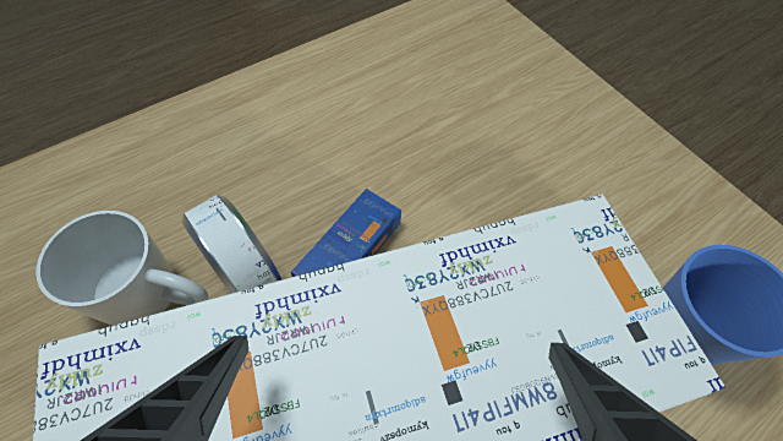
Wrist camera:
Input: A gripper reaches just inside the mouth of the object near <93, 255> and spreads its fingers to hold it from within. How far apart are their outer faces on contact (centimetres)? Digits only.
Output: 6.8
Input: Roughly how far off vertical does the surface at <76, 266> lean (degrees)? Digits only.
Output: 5
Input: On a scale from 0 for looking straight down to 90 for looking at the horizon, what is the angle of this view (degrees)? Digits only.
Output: 30
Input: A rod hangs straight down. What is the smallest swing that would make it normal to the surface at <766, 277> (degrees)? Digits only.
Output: 82
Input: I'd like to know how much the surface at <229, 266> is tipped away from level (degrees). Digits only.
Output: 40
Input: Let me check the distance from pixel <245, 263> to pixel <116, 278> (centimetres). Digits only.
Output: 14.0
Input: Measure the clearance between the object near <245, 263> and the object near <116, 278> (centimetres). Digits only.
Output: 1.3
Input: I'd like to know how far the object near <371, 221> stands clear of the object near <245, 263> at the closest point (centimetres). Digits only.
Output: 0.9
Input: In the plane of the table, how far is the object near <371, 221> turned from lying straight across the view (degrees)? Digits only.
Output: 54
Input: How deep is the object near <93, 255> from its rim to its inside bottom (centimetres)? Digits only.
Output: 6.0
